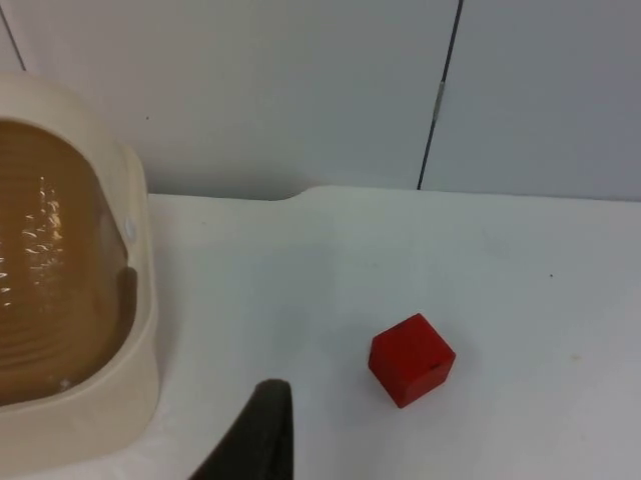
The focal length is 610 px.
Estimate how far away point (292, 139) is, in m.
0.65
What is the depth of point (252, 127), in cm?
64.2
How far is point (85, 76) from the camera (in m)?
0.60
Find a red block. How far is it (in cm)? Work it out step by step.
Pixel: (411, 357)
Edges: (379, 381), (439, 336)
Apparent span = √((439 − 379)² + (381 − 336)²) = 75 px
Actual span ≈ 6.8 cm
Depth = focal length × actual span / apparent span = 610 × 6.8 / 75 = 55.3 cm
